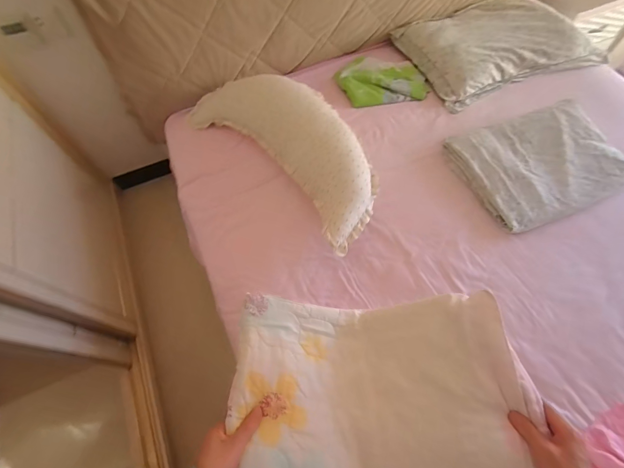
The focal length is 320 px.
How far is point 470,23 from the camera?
51.75 inches

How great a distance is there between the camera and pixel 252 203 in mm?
1029

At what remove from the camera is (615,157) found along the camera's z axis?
3.248 ft

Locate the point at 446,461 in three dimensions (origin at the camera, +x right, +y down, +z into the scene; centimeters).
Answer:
(18.5, 31.4, 43.7)

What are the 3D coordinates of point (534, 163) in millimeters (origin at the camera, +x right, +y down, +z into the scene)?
(712, -227, 1013)

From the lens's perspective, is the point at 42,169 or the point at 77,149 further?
the point at 77,149

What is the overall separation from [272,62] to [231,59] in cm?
16.1

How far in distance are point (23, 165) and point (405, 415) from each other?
1271mm

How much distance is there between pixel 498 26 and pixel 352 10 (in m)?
0.601

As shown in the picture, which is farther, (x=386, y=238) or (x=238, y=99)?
(x=238, y=99)

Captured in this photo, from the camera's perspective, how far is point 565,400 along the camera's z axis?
0.750 meters

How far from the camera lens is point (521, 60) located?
1.229 meters

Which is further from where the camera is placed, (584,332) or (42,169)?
(42,169)

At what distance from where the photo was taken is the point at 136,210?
1.587 meters

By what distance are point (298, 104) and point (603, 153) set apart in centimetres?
98.2

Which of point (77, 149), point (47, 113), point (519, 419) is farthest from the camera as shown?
point (77, 149)

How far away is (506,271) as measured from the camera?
895 millimetres

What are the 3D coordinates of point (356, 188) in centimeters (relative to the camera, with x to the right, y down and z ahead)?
(12.6, -12.6, 88.8)

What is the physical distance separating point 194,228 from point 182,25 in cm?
67.6

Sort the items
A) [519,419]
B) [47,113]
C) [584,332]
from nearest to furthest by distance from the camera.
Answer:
[519,419] < [584,332] < [47,113]

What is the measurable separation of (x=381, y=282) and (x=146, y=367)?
89.3 cm

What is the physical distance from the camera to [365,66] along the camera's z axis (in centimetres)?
123.2

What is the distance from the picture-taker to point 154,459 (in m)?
1.076
